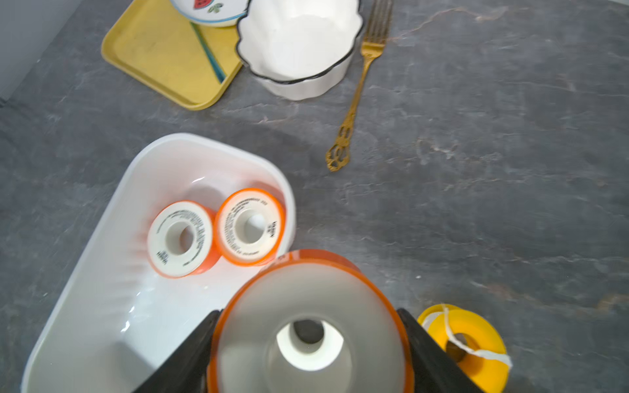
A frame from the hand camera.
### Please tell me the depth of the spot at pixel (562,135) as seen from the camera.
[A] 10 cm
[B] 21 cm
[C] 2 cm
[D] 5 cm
[B]

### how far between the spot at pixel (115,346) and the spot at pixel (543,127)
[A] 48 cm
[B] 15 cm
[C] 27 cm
[A]

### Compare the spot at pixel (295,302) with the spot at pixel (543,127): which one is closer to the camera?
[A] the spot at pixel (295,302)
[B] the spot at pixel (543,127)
[A]

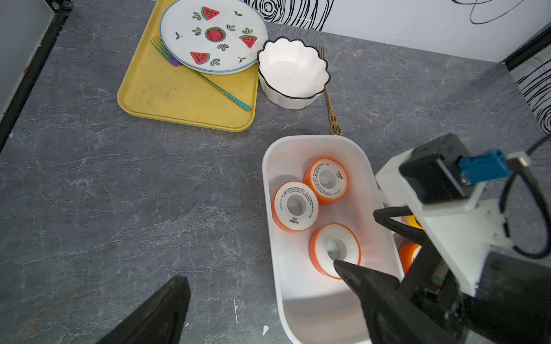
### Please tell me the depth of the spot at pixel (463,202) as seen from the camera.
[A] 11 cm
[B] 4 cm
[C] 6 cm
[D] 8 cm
[A]

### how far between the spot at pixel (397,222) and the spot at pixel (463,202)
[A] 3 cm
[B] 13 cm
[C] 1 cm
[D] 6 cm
[B]

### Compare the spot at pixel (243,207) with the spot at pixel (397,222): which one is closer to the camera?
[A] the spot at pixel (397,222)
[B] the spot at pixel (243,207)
[A]

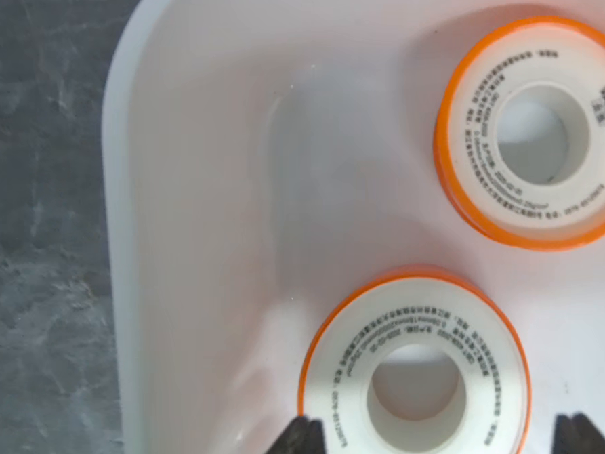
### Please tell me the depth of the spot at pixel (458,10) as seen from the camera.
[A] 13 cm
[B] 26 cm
[A]

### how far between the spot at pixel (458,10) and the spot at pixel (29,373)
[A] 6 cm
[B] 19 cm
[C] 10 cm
[B]

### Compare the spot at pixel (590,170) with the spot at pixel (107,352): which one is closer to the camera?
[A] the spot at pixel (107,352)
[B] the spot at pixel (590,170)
[B]

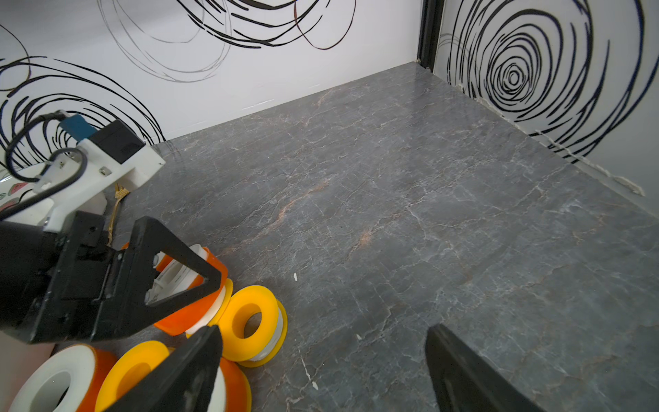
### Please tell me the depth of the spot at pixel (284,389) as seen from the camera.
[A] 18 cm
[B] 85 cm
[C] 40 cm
[A]

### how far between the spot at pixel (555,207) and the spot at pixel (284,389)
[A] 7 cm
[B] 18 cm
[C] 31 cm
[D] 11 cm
[C]

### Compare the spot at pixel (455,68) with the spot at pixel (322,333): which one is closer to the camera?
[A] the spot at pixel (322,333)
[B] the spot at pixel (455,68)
[A]

